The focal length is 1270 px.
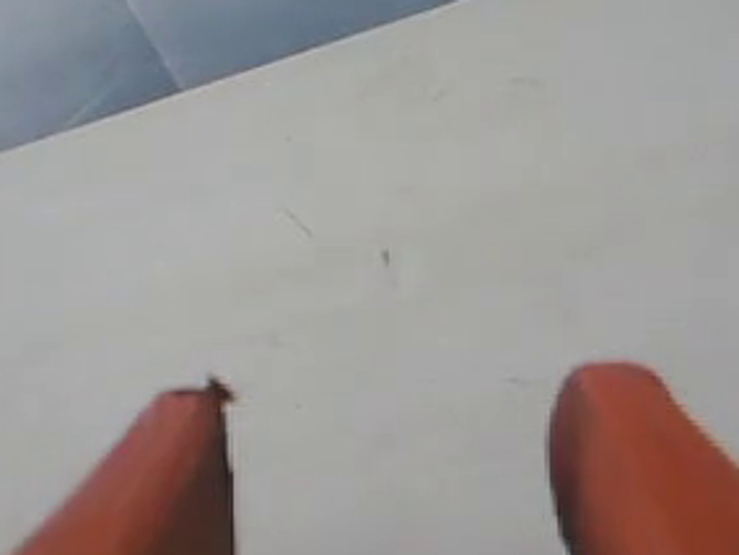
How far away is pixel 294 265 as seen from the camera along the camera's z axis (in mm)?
568

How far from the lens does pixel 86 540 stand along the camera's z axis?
91mm

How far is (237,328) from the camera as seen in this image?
553 mm

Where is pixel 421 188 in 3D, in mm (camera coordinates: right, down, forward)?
(23, -40, 576)

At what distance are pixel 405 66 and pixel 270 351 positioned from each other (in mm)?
186

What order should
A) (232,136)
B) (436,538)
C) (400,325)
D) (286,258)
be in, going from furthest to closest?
(232,136), (286,258), (400,325), (436,538)

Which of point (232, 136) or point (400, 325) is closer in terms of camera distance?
point (400, 325)

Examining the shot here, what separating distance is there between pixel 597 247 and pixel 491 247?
0.046 metres

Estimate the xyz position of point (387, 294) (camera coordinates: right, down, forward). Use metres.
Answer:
(0.008, 0.007, 0.535)

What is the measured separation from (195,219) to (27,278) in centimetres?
8.8

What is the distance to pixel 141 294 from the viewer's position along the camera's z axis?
59.0cm

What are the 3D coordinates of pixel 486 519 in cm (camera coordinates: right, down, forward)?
(4.0, 8.1, 44.5)

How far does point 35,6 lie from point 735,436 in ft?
1.555

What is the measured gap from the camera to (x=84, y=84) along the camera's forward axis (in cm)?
76.4

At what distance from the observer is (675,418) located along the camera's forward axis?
0.107 metres

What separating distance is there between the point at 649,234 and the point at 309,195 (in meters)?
0.168

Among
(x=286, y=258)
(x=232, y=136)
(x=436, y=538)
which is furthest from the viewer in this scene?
(x=232, y=136)

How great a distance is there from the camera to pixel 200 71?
2.501 ft

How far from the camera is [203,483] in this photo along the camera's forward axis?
10.8 cm

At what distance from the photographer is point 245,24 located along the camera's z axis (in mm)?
740

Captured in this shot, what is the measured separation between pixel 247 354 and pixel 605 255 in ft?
0.502

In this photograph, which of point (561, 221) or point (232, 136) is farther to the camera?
point (232, 136)

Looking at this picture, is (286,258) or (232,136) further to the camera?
(232,136)
